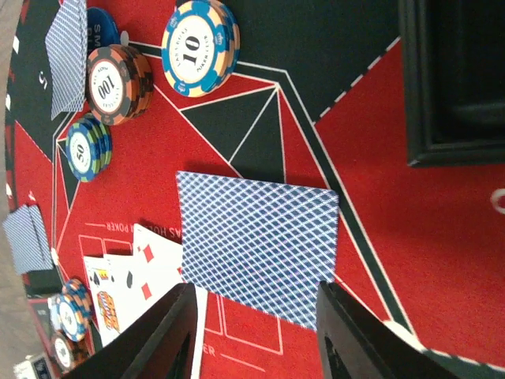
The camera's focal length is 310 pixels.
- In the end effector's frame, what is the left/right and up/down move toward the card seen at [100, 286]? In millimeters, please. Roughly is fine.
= left: 119, down: 96
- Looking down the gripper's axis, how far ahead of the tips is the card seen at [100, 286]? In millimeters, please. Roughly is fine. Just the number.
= 109
